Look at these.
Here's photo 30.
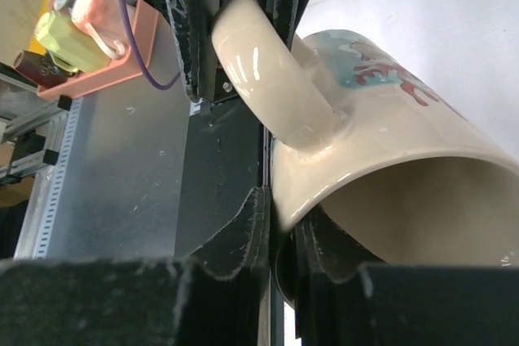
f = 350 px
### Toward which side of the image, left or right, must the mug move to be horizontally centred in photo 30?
Left.

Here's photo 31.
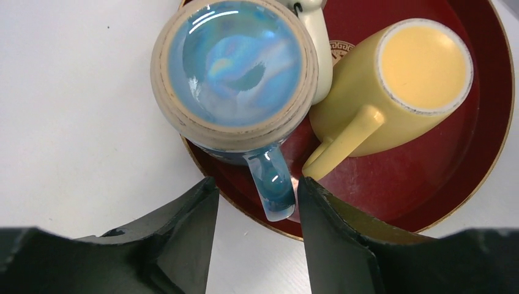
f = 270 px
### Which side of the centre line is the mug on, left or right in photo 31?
Right.

